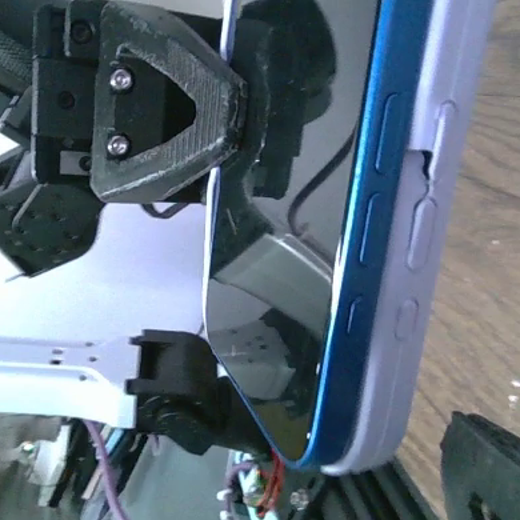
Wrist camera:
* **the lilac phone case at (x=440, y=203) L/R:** right
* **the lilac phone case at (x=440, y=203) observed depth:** 79 mm
